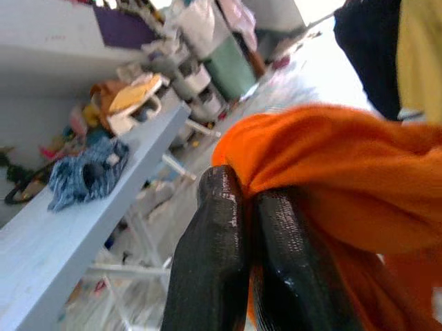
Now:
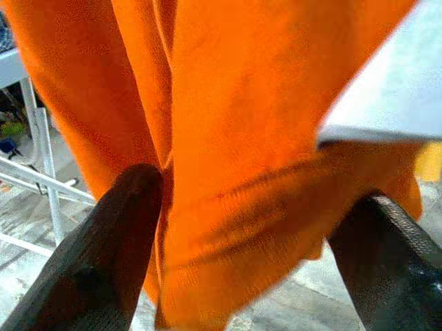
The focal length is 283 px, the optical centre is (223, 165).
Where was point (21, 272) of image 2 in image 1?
out of view
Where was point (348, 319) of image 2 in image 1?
out of view
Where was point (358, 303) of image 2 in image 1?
on the gripper
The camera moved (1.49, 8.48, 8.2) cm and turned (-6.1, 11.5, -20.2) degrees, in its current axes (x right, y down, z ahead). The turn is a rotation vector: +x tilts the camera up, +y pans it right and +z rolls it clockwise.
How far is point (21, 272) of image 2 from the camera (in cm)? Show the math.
Match in image 1: out of view, so can't triangulate
Depth by eye: about 94.0 cm
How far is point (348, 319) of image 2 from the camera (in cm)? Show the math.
Match in image 1: out of view, so can't triangulate
Depth by eye: about 78.2 cm
